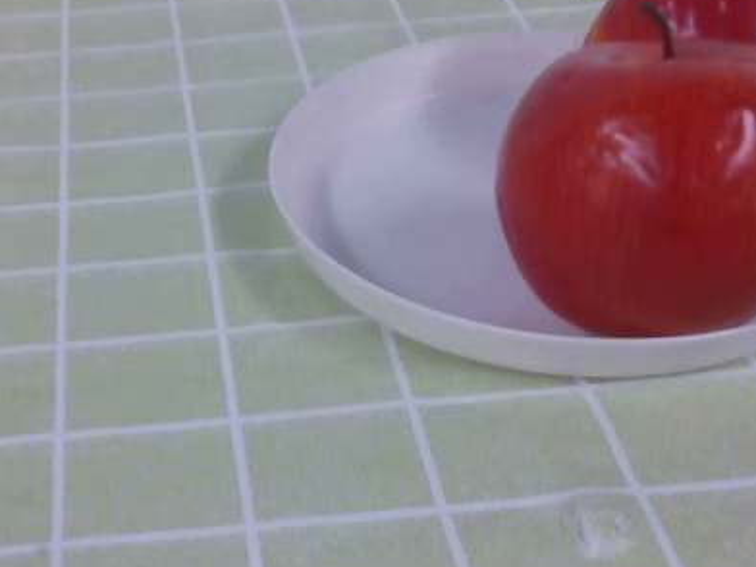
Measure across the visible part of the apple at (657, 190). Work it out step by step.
Real span ~ 8.2 cm
Edge pixels: (602, 334), (715, 41)
Apparent span = sqrt((715 - 602)**2 + (334 - 41)**2) = 314 px
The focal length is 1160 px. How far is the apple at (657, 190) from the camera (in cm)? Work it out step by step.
Depth = focal length * real span / apparent span = 1160 * 8.2 / 314 = 30.3 cm
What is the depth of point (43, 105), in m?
0.461
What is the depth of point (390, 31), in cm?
49.2
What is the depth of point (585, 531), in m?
0.281
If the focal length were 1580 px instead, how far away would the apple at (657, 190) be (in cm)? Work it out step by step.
Depth = focal length * real span / apparent span = 1580 * 8.2 / 314 = 41.3 cm
